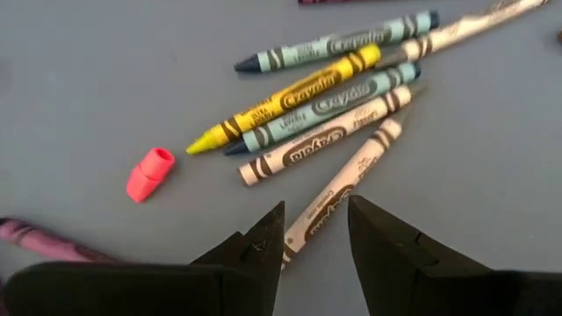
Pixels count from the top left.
the pink stub near (150,172) observed depth - 11 centimeters.
the spot at pixel (522,32) camera depth - 13 centimeters.
range to the white crayon near (342,195) - 11 centimeters.
distance from the spot at pixel (351,61) to the pink stub near (150,172) - 9 centimeters.
the yellow crayon near (281,98) depth (from camera) - 12 centimeters.
the spot at pixel (351,61) depth value - 12 centimeters.
